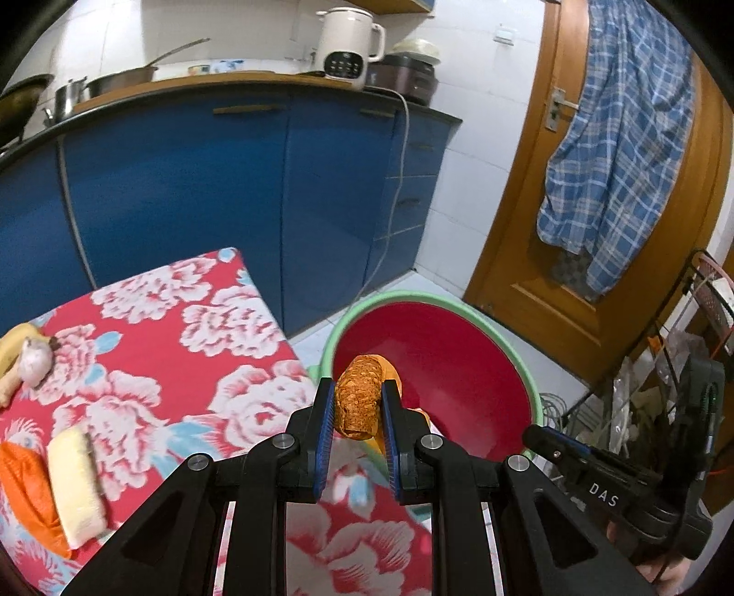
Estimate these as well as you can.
what depth is point (255,355) at
Answer in a sentence.
=> It's about 23.5 cm away.
Need depth of point (461,159) from the camera. Answer in a sentence.
=> That's 99.7 cm.
From where this photo was taken, how far away is point (289,191)? Answer in a sentence.
=> I'd estimate 61.4 cm.
